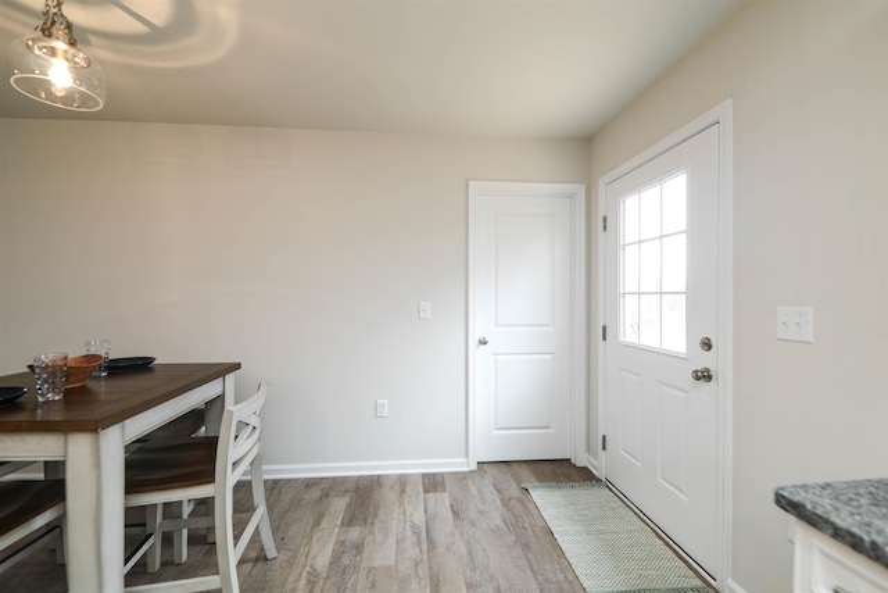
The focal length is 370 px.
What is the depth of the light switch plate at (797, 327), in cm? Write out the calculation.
Edge pixels: (776, 324), (813, 324)
Real size: about 12.7 cm
Size in pixels = 813 - 776 = 37 px
Depth = focal length * real size / size in pixels = 370 * 12.7 / 37 = 127.0 cm
